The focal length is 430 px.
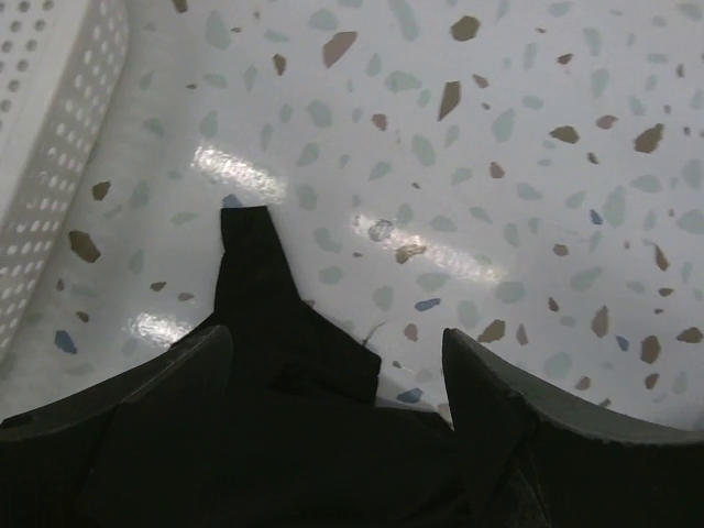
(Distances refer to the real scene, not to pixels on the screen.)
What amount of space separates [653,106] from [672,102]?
0.044 feet

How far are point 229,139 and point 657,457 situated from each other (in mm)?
249

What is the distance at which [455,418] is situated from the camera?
0.441 feet

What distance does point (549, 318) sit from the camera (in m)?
0.272

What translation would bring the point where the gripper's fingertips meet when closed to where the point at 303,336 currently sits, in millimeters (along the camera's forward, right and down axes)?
(92, -23, 14)

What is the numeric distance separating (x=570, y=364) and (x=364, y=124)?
0.200 meters

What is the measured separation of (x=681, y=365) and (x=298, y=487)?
0.851ft

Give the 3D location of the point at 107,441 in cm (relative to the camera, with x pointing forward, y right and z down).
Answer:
(7.4, -4.4, 3.1)

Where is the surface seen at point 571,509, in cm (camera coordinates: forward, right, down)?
(6.3, 3.1, 3.6)

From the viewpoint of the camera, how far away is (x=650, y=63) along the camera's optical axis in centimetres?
27.5

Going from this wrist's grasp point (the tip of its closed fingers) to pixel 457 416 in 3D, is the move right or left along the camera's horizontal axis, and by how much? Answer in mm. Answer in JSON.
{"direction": "right", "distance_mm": 38}

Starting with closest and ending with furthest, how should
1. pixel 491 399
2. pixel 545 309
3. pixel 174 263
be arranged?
pixel 491 399 < pixel 174 263 < pixel 545 309

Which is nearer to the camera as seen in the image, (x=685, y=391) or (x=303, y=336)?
(x=303, y=336)

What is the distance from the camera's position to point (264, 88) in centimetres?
25.0

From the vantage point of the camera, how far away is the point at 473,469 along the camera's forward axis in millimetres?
111

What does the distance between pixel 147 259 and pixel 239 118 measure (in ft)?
0.318

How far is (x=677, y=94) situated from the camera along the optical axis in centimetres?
27.8

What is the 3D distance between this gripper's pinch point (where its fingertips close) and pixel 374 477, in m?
0.113

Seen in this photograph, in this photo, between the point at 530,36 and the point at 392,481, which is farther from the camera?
the point at 530,36

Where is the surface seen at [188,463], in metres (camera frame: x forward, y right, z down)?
(0.111, -0.044, 0.051)

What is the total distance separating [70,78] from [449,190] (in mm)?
198

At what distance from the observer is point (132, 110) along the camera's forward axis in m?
0.242

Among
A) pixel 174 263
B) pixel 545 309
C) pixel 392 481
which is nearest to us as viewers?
pixel 392 481

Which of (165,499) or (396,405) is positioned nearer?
(165,499)

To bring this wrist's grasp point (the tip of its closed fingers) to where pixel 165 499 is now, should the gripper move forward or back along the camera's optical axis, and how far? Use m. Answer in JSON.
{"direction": "back", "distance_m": 0.051}

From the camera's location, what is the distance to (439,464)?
0.233 metres

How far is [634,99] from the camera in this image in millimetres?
274
